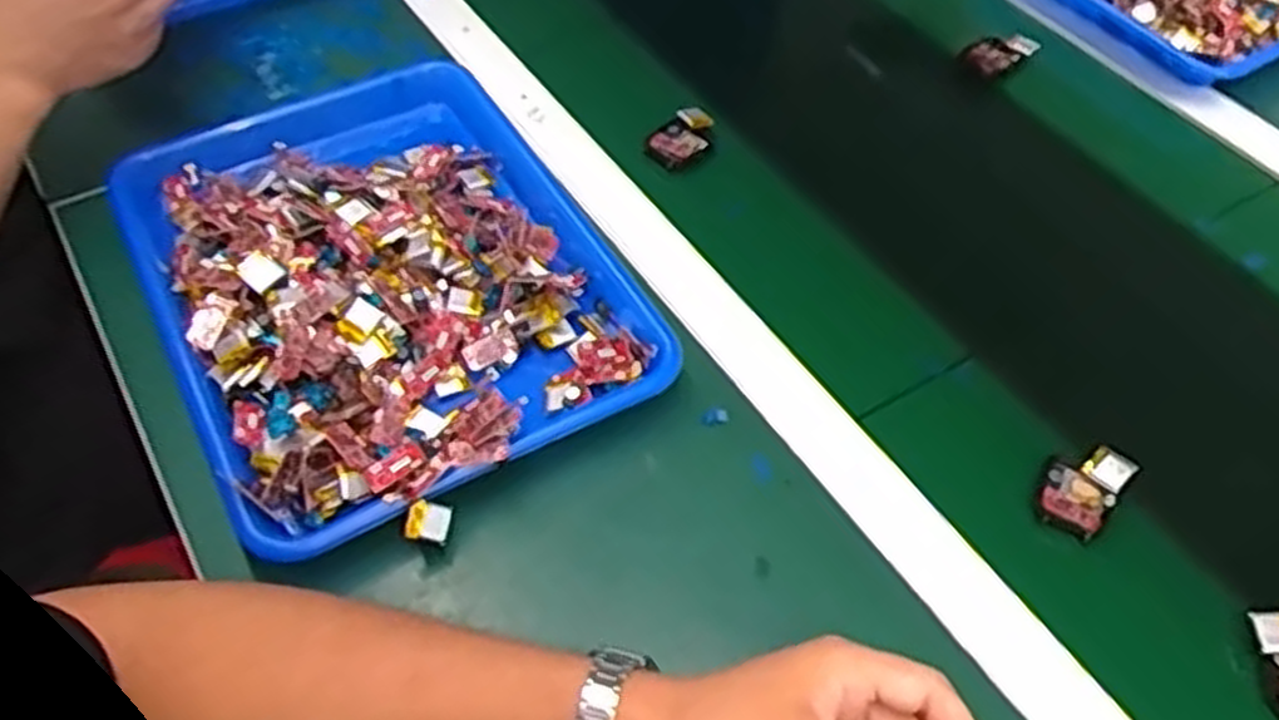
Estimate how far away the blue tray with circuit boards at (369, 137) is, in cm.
59.8
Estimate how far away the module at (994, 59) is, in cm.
77.0
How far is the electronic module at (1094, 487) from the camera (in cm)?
53.0
